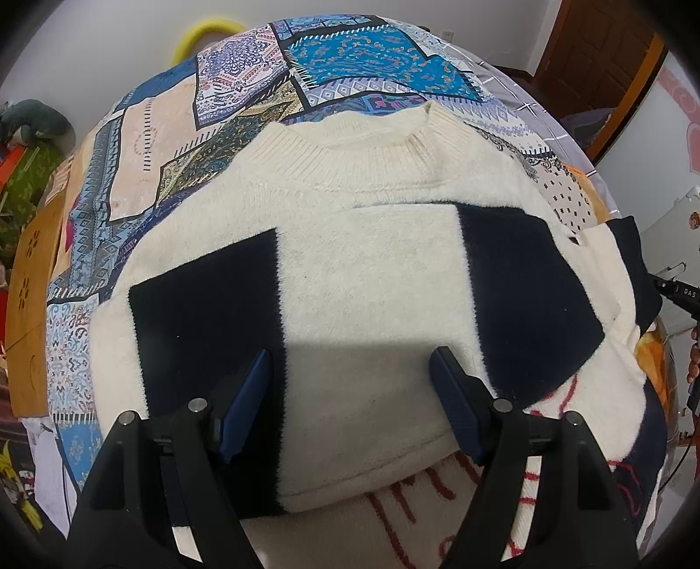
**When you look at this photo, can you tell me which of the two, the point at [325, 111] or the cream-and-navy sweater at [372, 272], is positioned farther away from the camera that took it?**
The point at [325, 111].

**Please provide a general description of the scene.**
A knitted garment is spread over a surface covered with patchwork-patterned fabric, and the two dark jaws of a gripper are visible in the foreground. The surroundings include a pale wall, a brown door and assorted items at the edges of the view.

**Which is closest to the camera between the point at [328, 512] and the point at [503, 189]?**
The point at [328, 512].

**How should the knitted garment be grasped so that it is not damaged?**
Gently, by a broad fold of fabric.

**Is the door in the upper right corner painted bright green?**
No, the door in the upper right corner is brown.

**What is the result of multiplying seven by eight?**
The product of seven and eight is fifty-six.

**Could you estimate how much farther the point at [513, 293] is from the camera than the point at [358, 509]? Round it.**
Approx. 5 cm.

